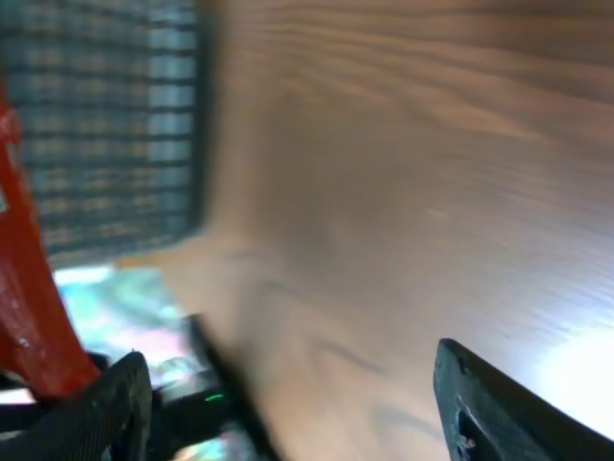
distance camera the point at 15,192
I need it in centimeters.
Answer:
The depth is 11.5 cm.
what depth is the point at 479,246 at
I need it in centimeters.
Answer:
Approximately 23.5 cm.
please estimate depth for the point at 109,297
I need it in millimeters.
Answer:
Roughly 1024 mm.
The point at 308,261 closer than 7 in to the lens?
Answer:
no
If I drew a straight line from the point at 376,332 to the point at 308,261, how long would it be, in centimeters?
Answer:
Straight line: 10.1 cm.
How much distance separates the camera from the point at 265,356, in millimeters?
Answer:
About 479 mm.
